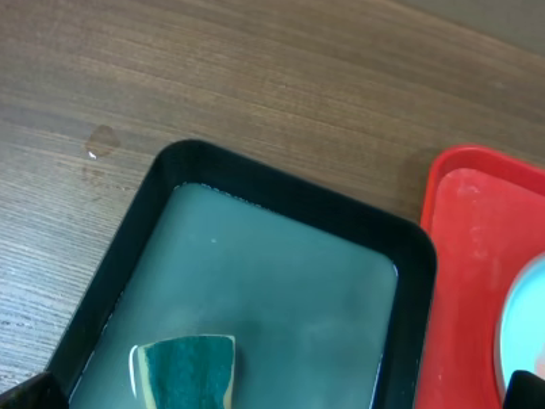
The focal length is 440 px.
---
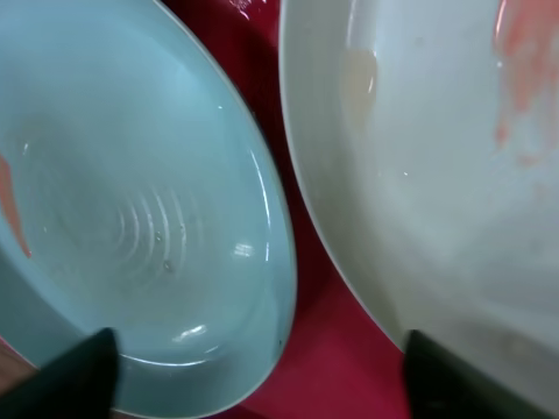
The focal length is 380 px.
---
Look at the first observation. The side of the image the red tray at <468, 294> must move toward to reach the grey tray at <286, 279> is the left.
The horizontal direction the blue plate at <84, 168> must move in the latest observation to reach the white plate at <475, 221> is right.
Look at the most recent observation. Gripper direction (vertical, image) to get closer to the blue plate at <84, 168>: up.
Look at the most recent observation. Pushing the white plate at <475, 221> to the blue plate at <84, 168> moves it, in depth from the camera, farther
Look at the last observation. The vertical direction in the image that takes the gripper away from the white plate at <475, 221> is down.
